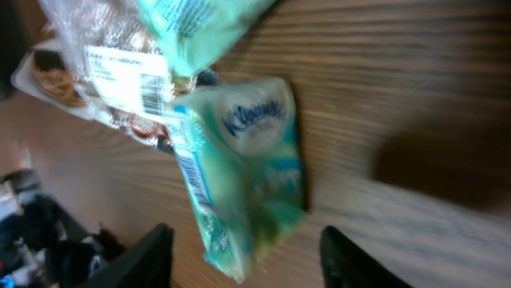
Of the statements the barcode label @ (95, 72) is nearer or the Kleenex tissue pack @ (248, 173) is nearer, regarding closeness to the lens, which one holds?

The Kleenex tissue pack is nearer.

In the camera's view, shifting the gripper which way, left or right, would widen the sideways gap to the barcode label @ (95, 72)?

Right.

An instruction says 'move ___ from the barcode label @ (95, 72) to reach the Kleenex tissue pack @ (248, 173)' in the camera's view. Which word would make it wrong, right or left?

Left.

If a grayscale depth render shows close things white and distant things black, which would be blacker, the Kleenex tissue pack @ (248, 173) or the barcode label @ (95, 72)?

The barcode label.

